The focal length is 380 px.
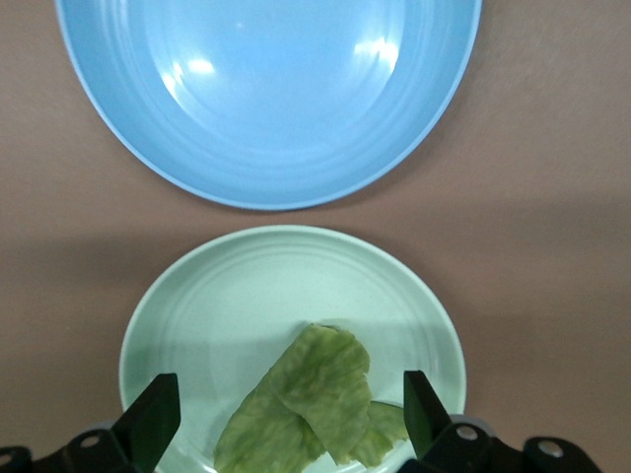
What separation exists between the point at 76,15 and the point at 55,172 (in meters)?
0.088

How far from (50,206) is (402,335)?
22.2 cm

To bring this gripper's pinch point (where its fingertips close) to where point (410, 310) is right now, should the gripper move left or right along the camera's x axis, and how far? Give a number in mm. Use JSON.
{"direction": "right", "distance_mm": 64}

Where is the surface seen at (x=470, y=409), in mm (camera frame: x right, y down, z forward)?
(99, 111, 245)

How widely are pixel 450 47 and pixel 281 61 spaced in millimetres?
84

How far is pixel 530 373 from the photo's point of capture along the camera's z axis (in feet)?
0.782

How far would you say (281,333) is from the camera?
229 mm

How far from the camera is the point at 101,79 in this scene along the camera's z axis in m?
0.189

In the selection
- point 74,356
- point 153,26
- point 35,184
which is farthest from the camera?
point 74,356

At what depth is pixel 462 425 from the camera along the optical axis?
0.109 m

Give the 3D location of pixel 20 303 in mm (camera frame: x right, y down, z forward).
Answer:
(-188, 41, 239)

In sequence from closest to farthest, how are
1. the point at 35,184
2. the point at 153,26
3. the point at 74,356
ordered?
1. the point at 153,26
2. the point at 35,184
3. the point at 74,356

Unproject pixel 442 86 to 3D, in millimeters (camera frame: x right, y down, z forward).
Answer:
(60, -73, 183)

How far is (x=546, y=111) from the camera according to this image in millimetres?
207

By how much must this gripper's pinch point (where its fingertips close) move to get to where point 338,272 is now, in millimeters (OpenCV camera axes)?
(23, -40, 52)

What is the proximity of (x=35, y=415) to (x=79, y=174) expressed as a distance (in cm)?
16.8

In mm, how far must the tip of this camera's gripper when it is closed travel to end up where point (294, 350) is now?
58

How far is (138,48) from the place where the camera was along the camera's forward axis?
19.6cm

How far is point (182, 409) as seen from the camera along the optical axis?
239 millimetres

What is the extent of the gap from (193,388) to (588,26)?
30.3 centimetres

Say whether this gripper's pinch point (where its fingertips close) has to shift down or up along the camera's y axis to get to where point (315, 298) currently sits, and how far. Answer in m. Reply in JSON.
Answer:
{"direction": "up", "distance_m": 0.025}

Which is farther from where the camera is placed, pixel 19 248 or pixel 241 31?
pixel 19 248

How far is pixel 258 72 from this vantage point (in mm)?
201

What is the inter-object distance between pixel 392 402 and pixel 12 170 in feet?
0.872

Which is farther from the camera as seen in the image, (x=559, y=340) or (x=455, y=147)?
(x=559, y=340)

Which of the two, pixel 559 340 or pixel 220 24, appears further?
pixel 559 340

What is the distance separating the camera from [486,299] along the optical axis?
9.03 inches
